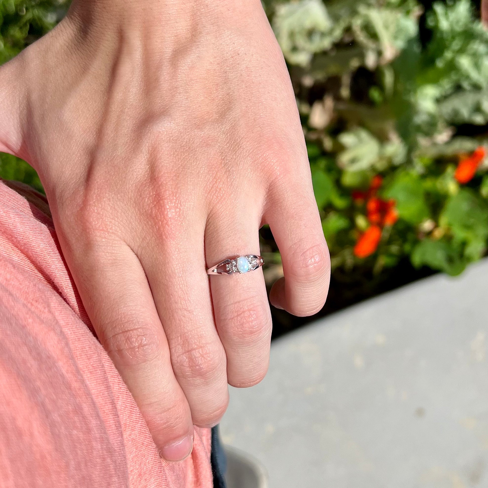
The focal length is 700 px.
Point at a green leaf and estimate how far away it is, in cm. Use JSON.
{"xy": [408, 197], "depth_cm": 55.7}
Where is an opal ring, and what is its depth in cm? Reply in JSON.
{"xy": [237, 265], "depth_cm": 27.6}
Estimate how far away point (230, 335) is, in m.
0.281
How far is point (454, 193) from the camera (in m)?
0.577
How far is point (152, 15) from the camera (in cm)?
29.6
